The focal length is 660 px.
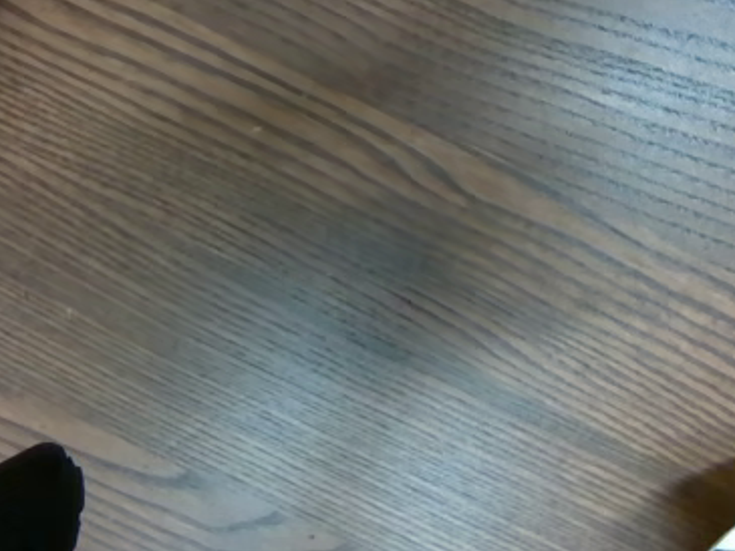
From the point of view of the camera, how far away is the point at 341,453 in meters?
0.256

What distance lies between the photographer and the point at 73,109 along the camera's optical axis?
23.1 centimetres

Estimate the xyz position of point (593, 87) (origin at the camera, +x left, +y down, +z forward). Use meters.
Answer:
(-0.071, -0.059, 0.199)

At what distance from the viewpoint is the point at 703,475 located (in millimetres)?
233

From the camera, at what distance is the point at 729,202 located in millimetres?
202

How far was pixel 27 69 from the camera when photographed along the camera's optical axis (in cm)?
23.0

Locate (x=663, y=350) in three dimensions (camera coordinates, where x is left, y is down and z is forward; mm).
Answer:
(-103, 26, 221)

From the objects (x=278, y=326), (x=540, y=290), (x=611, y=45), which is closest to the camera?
(x=611, y=45)

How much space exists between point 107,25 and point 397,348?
5.84 inches

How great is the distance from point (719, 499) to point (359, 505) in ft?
0.445

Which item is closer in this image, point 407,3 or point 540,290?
point 407,3

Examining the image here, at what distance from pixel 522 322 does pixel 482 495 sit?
73 mm

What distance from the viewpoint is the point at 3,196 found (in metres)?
0.247

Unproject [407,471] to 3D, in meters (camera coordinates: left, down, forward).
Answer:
(-0.016, 0.075, 0.254)

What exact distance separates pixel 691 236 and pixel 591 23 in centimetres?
7.6

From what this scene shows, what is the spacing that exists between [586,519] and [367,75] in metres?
0.183

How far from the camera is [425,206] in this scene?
220 mm

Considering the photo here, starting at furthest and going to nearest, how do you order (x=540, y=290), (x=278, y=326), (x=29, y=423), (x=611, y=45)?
(x=29, y=423), (x=278, y=326), (x=540, y=290), (x=611, y=45)

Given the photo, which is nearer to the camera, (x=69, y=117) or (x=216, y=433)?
(x=69, y=117)

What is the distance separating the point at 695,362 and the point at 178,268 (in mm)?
187

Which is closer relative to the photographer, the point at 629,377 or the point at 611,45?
the point at 611,45

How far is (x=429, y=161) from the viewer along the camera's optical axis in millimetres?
215

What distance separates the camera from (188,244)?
0.240 m
